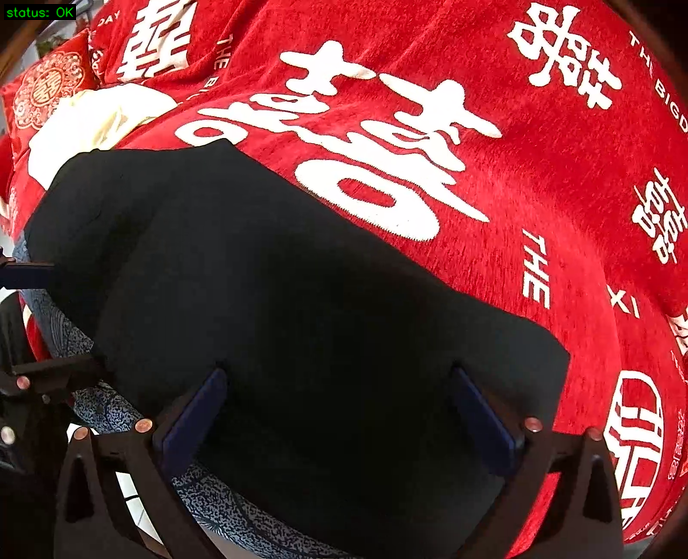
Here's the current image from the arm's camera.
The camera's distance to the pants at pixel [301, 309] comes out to 12 cm.
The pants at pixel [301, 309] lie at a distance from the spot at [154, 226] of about 11 cm.
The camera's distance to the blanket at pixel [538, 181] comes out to 27 cm.
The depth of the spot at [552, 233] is 24 cm.
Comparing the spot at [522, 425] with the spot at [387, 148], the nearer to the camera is the spot at [522, 425].
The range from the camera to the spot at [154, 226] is 14 cm.
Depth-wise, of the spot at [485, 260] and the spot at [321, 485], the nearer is the spot at [321, 485].
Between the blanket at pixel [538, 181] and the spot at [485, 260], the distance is 23 cm.
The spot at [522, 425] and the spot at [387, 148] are 27 cm apart.
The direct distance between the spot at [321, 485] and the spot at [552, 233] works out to 34 cm.
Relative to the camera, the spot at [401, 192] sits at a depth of 21 cm.
